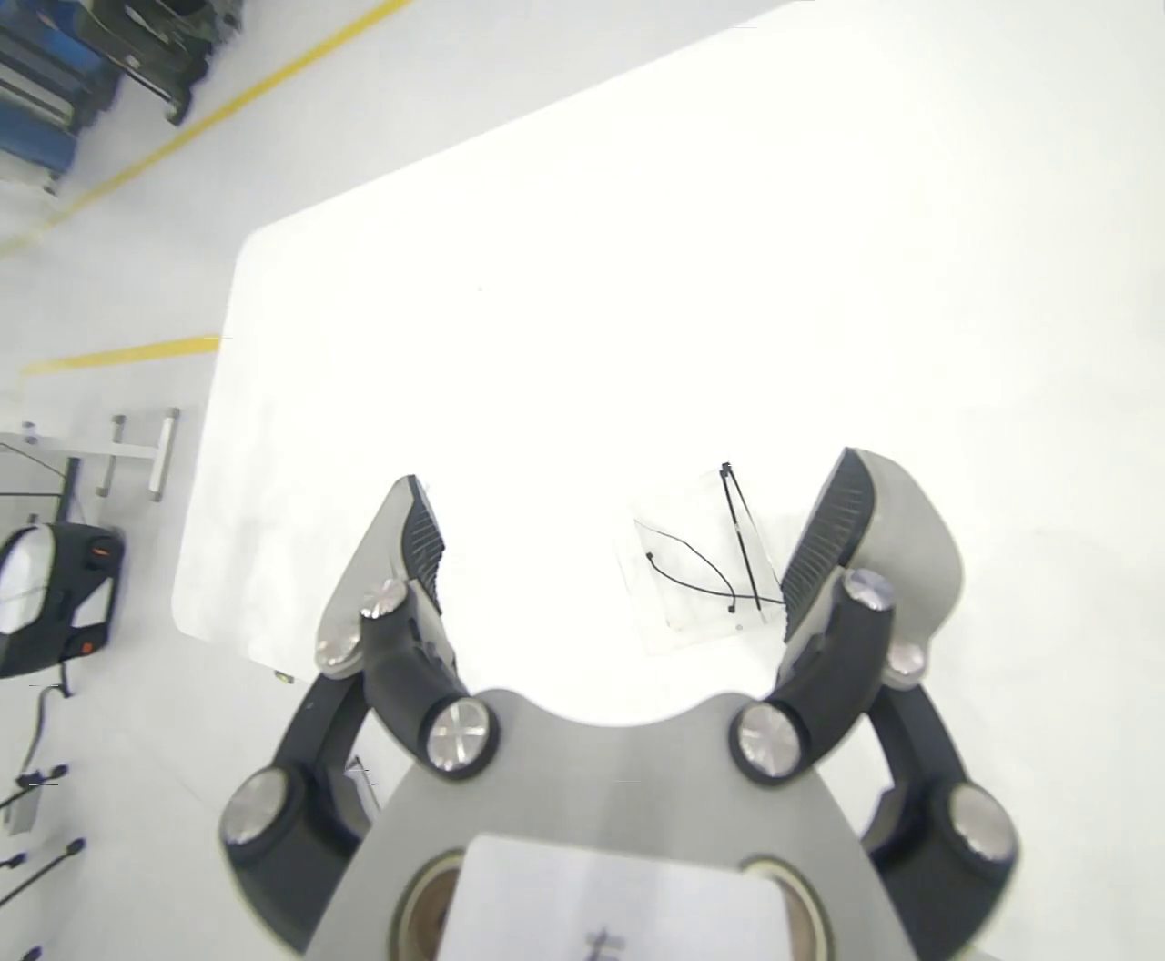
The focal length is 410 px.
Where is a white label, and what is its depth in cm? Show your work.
Pixel: (528, 899)
Edge pixels: (454, 898), (782, 898)
Size in the image = 782 - 454 = 328 px
Actual size ≈ 3.5 cm
Distance = focal length · actual size / size in the image = 410 · 3.5 / 328 = 4.4 cm
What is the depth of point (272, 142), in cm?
207.8
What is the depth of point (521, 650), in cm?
33.1
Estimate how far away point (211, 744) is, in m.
1.599
